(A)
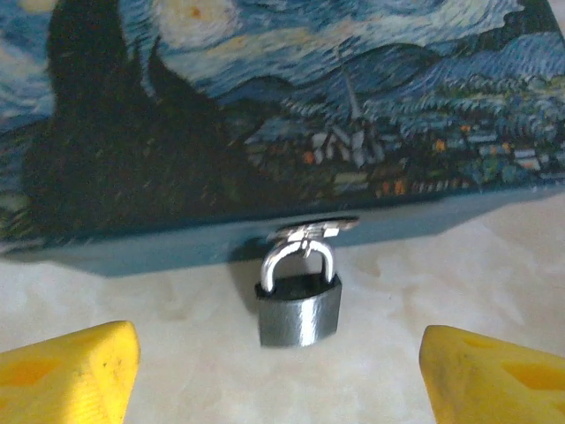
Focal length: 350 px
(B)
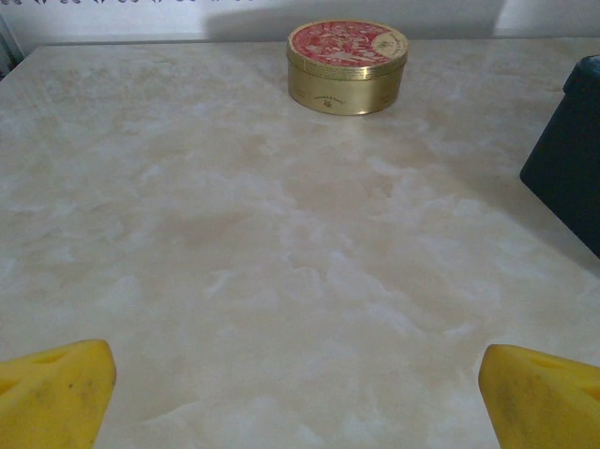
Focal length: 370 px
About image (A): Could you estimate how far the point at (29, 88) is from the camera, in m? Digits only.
0.084
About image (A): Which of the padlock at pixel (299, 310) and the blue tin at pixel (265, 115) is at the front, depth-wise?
blue tin
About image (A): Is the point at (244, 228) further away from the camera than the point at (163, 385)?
no
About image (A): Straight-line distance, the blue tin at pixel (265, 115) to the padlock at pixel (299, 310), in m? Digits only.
0.071
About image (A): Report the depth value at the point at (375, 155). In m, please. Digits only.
0.088
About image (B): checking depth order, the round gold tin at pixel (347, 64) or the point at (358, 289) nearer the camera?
point at (358, 289)
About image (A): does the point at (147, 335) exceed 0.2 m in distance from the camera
no
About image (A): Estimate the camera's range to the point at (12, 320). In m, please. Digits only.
0.136
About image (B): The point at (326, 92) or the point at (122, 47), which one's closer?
point at (326, 92)
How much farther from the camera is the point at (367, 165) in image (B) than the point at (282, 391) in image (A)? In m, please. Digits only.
0.113
